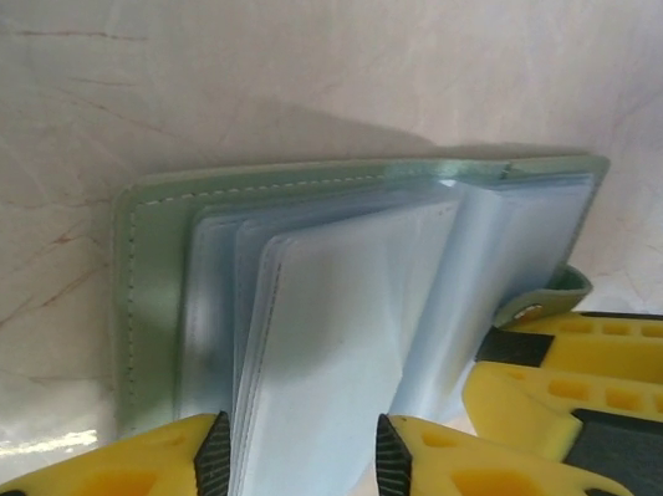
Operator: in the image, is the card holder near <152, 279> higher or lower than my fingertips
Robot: higher
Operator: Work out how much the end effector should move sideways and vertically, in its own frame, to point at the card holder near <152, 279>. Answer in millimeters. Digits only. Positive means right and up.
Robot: (-29, 28)
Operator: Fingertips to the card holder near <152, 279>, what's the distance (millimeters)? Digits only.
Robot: 42
